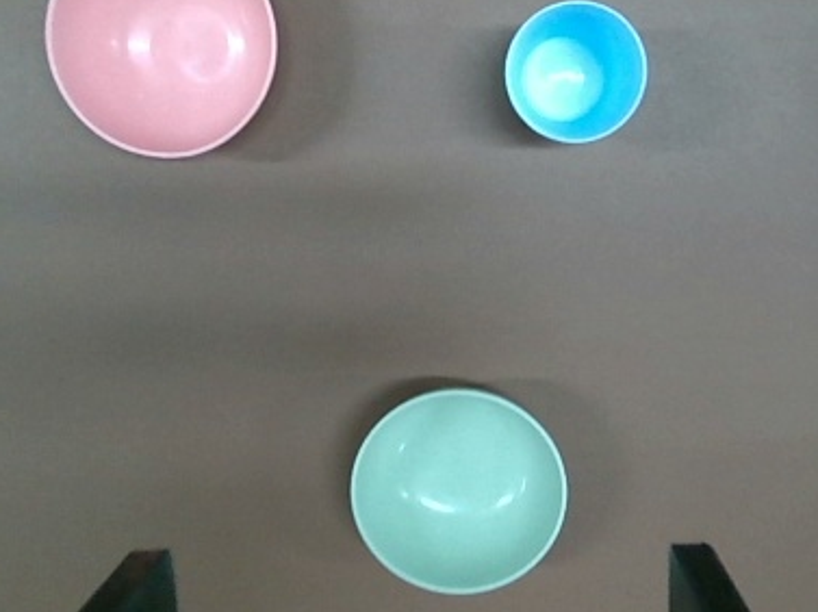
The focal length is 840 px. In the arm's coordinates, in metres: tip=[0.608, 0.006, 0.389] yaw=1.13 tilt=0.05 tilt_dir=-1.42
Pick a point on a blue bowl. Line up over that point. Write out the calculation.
Blue bowl: at (573, 64)
Where the gripper would land: (480, 257)
Error right in the picture ≈ 0.059 m
Error up in the picture ≈ 0.123 m
Picture right, in the arm's axes = (cos(yaw), sin(yaw)) = (cos(1.13), sin(1.13)) = (0.427, 0.904)
Picture up, in the arm's axes = (-sin(yaw), cos(yaw)) = (-0.904, 0.427)
Move = error right · picture right + error up · picture up = 0.059 · (0.427, 0.904) + 0.123 · (-0.904, 0.427) = (-0.086, 0.106) m
Goal = tip + move = (0.608, 0.006) + (-0.086, 0.106) = (0.522, 0.112) m
Length of the move = √((-0.086)² + 0.106²) = 0.136 m
Lined up before the move (within 0.02 m)? 0.136 ≥ 0.02, so no
